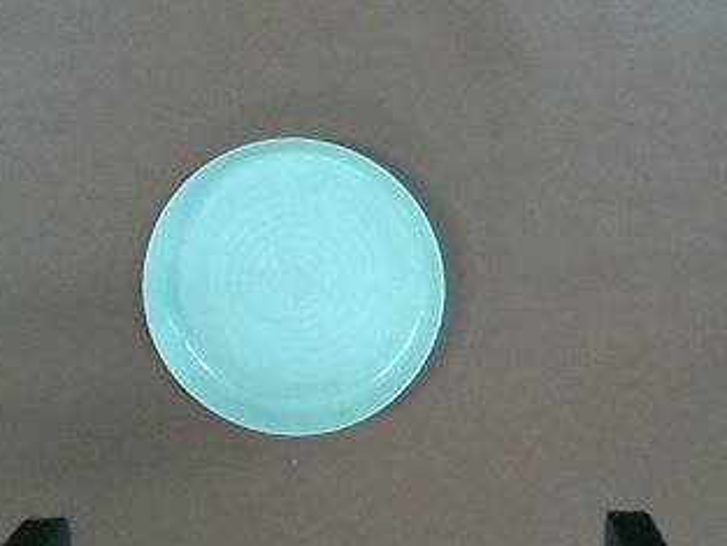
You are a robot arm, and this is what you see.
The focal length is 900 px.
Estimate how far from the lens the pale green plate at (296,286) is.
Roughly 57.0 centimetres
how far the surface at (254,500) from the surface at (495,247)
Roughly 22.7 centimetres
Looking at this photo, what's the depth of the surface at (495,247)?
Roughly 56.4 centimetres
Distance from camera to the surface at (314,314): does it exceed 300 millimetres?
Yes
